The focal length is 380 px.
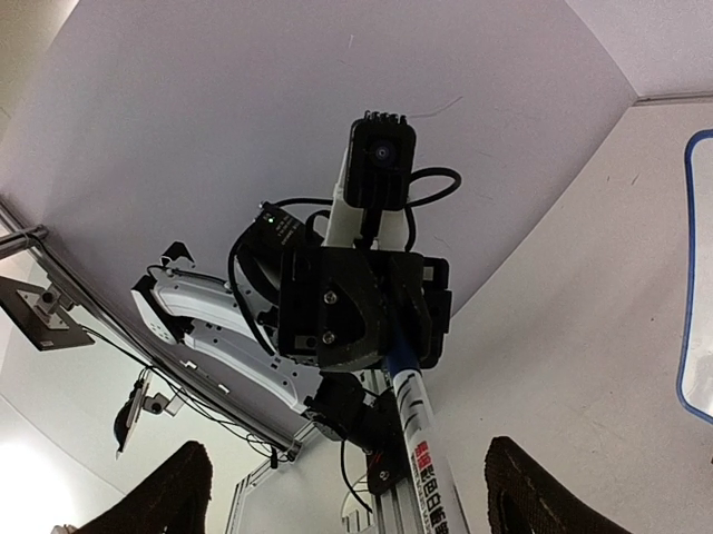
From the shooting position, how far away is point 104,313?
66.8cm

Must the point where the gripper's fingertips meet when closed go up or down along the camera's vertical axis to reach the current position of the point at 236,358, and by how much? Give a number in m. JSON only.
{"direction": "down", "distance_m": 0.070}

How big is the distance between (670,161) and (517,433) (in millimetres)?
440

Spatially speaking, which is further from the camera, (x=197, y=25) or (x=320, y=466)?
(x=320, y=466)

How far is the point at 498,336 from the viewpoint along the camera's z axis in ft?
1.750

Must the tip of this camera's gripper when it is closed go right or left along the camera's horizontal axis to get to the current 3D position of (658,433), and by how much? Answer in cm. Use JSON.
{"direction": "right", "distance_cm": 26.8}

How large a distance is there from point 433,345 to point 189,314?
0.303 m

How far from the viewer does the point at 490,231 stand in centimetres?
66.5

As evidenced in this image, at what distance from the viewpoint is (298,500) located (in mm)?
632

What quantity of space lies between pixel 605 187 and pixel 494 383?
366 mm

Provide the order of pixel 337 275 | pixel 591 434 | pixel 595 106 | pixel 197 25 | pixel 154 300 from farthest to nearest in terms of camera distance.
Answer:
1. pixel 595 106
2. pixel 197 25
3. pixel 154 300
4. pixel 591 434
5. pixel 337 275

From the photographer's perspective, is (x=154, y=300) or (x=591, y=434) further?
(x=154, y=300)

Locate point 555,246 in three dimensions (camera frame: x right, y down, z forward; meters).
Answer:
(0.329, -0.034, 0.549)

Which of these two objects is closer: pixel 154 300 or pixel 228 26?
pixel 154 300

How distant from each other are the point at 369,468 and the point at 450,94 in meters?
0.622

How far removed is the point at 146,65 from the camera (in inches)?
21.79

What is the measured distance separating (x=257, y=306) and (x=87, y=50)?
634mm

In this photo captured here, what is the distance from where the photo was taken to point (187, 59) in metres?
0.557

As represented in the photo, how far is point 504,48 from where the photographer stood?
1.879 ft

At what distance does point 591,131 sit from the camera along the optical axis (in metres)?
0.615

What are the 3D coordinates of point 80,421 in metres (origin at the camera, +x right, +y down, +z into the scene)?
(-1.060, 0.608, 1.185)

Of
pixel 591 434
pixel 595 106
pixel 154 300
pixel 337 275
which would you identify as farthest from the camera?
pixel 595 106

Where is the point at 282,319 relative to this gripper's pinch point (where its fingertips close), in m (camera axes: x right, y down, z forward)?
(-0.041, -0.021, 0.129)

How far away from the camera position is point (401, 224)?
0.237m

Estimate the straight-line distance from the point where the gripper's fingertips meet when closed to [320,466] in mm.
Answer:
654

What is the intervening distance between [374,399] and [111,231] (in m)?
0.583

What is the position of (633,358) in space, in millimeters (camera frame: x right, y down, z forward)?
(291, 93, 309)
